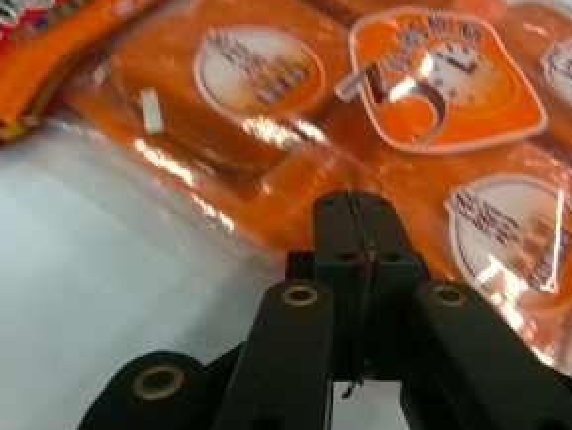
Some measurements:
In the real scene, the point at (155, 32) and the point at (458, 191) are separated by 8.4 centimetres, point to point.
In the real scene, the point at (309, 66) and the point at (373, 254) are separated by 5.3 centimetres, point to point.
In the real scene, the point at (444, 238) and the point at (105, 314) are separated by 8.3 centimetres, point to point.
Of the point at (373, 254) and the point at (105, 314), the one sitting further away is the point at (105, 314).
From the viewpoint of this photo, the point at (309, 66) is 10.4 centimetres away.
